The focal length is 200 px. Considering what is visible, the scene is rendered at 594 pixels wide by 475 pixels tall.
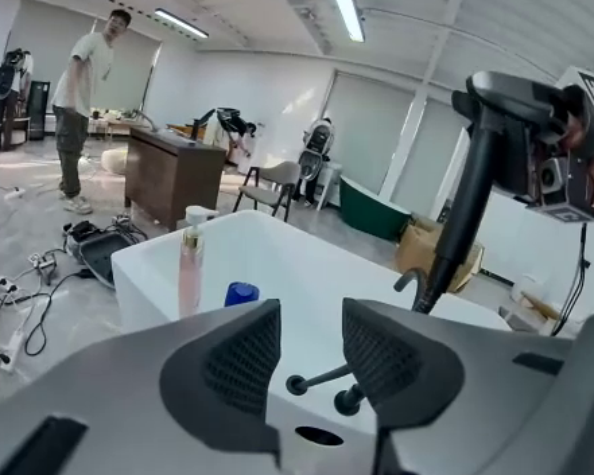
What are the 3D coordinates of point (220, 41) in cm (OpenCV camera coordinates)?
(-200.3, -467.1, 342.2)

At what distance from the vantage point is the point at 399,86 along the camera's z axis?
8.980 feet

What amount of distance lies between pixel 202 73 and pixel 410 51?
4.846 meters

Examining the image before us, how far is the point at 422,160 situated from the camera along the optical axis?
10.162ft

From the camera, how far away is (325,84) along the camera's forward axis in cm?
314.4

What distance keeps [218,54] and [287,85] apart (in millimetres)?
2320

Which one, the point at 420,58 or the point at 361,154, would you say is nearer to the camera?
the point at 420,58

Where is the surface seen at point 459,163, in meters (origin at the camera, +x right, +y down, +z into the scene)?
(2.791, -1.168, 2.720)

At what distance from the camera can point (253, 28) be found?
270.4 centimetres

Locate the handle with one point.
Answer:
[459, 207]

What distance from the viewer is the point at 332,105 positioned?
334.2 centimetres

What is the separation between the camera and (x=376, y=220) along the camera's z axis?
301.2 centimetres

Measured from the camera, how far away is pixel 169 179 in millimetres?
1273

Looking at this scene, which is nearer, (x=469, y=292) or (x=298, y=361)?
(x=298, y=361)

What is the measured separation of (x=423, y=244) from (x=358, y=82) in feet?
10.360

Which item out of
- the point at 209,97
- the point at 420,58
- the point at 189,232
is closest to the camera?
the point at 189,232

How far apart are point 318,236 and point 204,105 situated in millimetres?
4446

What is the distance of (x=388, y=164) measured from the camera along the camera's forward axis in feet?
10.943
